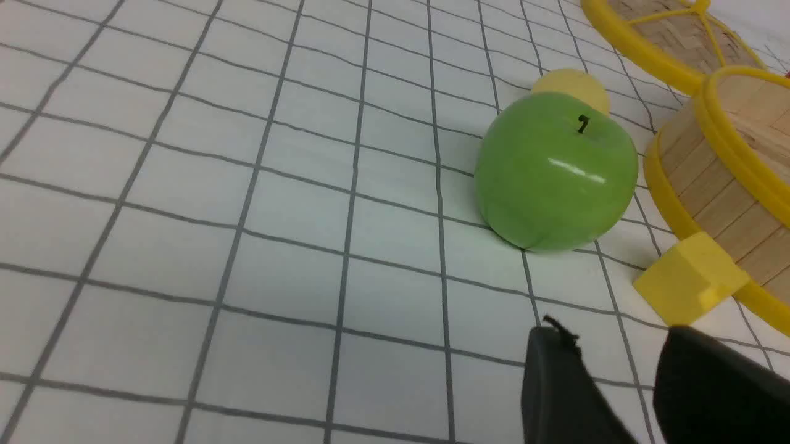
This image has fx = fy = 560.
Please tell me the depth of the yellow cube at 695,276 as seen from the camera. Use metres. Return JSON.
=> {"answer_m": 0.279}
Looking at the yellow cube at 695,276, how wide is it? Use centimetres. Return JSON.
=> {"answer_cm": 4.7}
